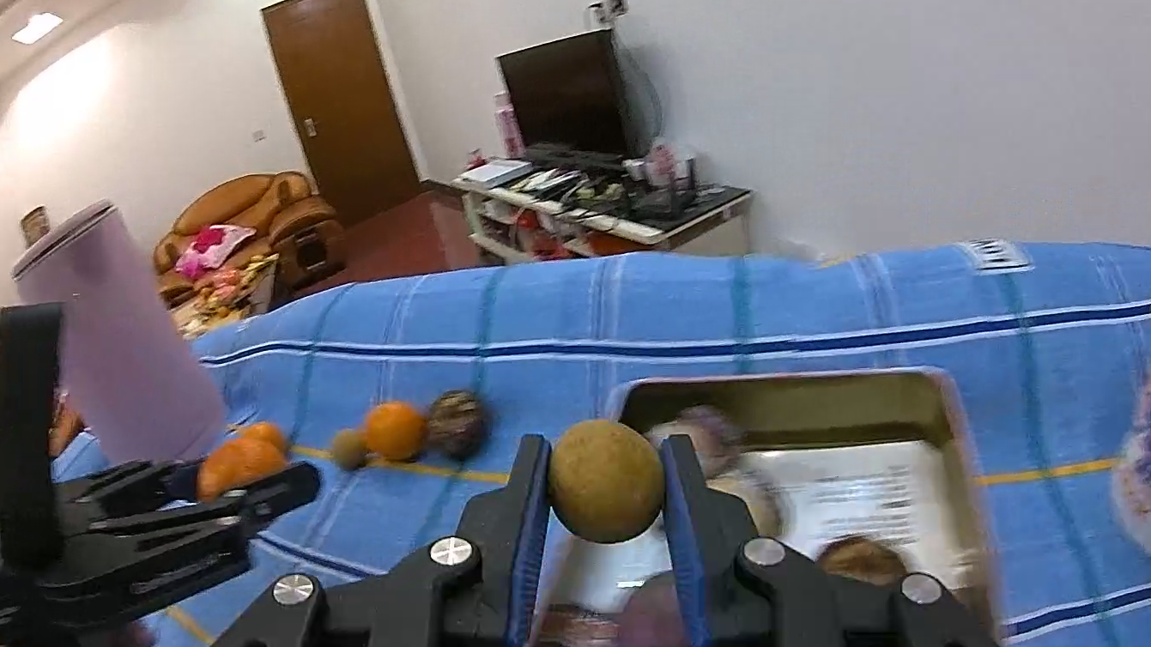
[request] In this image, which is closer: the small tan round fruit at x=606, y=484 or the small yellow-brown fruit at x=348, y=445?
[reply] the small tan round fruit
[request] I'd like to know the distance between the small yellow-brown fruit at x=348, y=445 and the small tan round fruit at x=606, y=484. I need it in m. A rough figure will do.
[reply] about 0.26 m
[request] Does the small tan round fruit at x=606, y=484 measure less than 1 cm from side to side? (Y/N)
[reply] N
